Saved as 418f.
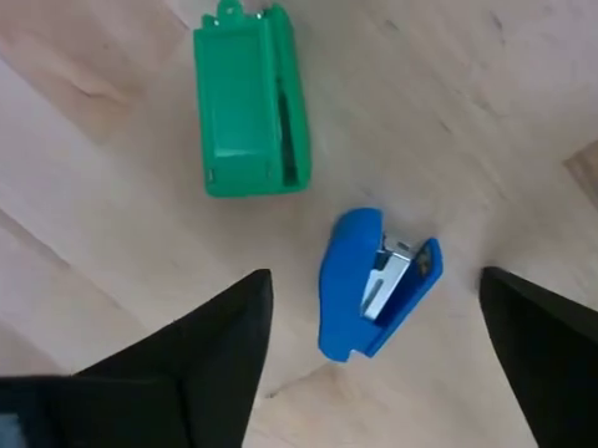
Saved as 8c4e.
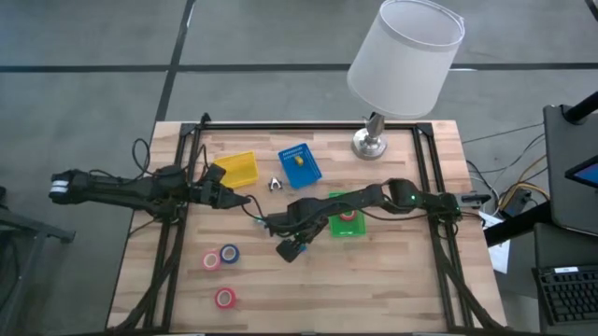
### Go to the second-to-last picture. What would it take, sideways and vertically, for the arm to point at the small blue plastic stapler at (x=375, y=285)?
Left by 4 mm, up by 6 mm

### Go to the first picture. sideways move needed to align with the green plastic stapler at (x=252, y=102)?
Left by 28 mm

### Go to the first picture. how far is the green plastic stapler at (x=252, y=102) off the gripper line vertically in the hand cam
Up by 50 mm

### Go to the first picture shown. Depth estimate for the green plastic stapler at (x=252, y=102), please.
Around 75 mm

